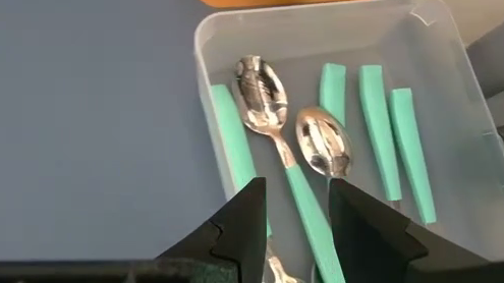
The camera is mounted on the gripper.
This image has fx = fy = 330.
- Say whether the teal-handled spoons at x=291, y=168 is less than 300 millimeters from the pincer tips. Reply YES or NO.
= YES
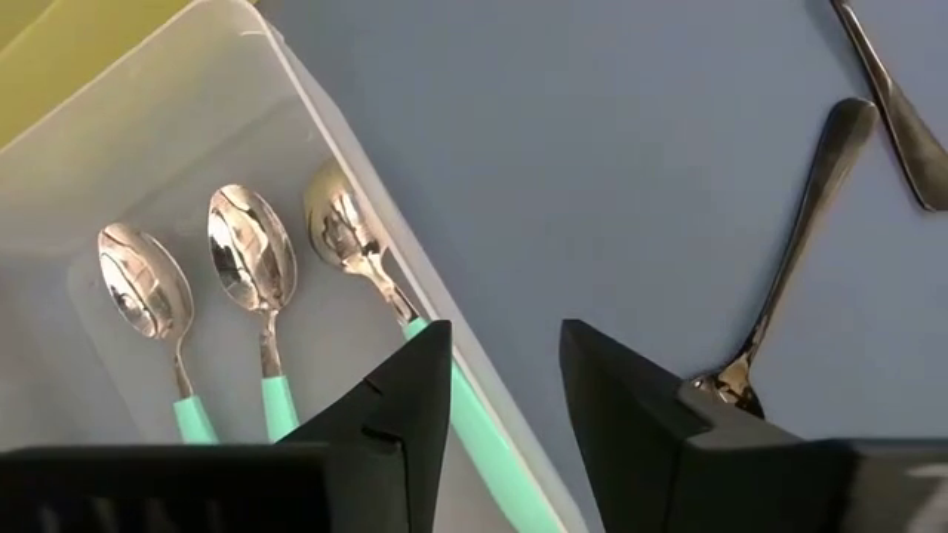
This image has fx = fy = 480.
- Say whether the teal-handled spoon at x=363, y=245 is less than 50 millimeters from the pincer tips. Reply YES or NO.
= NO
